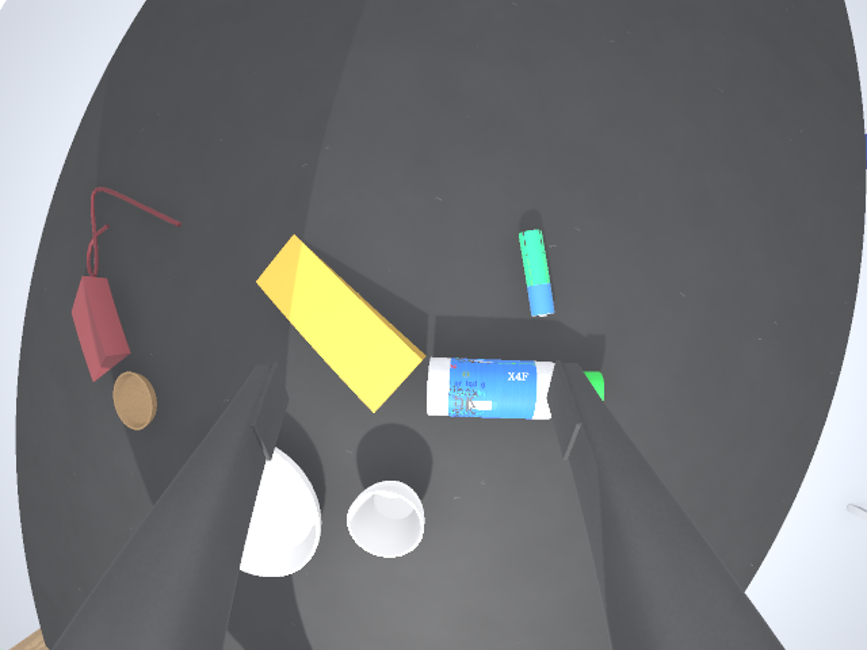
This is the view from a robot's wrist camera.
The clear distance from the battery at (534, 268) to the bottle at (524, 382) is 3.4 centimeters.
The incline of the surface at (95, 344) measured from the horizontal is 24°.
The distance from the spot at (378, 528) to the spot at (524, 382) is 17.4 centimeters.
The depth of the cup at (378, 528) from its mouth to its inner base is 4.4 centimeters.
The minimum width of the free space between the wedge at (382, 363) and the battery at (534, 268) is 8.8 centimeters.
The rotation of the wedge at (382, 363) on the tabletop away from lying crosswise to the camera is 42°.
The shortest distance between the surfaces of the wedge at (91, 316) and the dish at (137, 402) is 1.6 centimeters.
